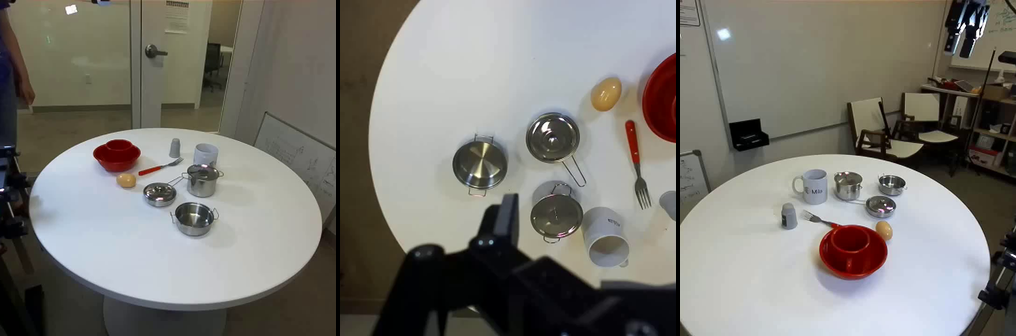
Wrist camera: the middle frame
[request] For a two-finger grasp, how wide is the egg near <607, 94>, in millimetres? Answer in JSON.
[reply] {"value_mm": 64}
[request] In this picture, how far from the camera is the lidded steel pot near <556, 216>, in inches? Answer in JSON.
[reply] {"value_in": 26.0}
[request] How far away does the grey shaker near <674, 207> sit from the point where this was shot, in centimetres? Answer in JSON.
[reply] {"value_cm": 68.3}
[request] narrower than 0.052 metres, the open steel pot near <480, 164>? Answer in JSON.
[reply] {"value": false}
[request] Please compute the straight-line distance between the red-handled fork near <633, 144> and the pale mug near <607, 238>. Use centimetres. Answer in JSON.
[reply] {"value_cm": 20.8}
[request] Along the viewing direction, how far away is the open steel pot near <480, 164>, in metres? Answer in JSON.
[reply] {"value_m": 0.655}
